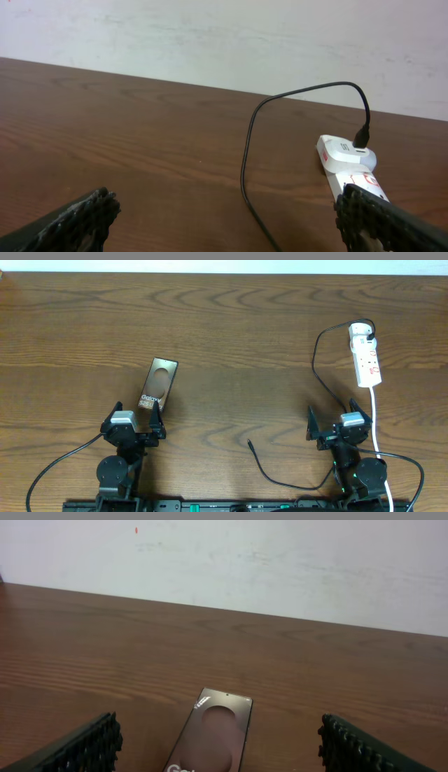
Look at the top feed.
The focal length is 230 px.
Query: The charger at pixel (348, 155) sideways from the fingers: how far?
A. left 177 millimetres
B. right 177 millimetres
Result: B
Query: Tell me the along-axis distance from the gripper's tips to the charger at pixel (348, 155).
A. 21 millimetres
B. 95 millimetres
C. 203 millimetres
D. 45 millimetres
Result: C
